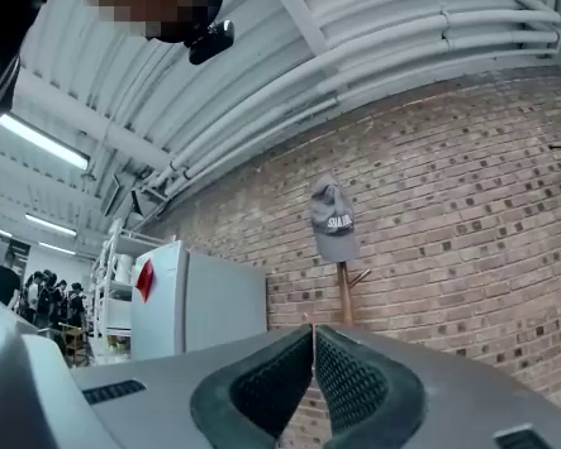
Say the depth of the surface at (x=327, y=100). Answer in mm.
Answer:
1188mm
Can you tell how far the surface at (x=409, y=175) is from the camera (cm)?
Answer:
85cm
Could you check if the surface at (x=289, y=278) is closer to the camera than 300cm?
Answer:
yes
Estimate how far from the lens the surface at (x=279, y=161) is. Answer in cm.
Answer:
149cm
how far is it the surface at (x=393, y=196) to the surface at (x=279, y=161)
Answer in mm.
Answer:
928mm
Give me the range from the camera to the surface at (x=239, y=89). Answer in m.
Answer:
1.44m
